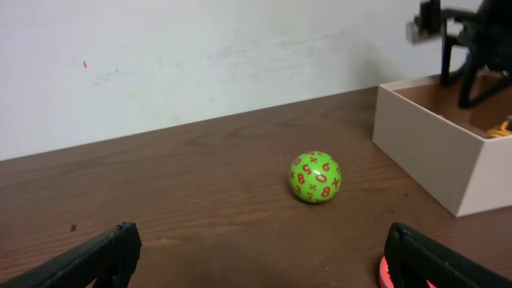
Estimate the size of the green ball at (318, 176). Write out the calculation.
True size ≈ 6.3 cm
Opposite edges: (289, 176), (341, 176)
Size in the image = 341 - 289 = 52 px
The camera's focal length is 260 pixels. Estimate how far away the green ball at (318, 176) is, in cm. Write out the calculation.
Depth = focal length * true size / size in the image = 260 * 6.3 / 52 = 31.5 cm
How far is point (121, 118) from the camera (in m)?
0.57
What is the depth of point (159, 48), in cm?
51.9
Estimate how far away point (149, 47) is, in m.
0.52
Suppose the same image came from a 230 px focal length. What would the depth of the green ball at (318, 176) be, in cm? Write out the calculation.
Depth = focal length * true size / size in the image = 230 * 6.3 / 52 = 27.9 cm
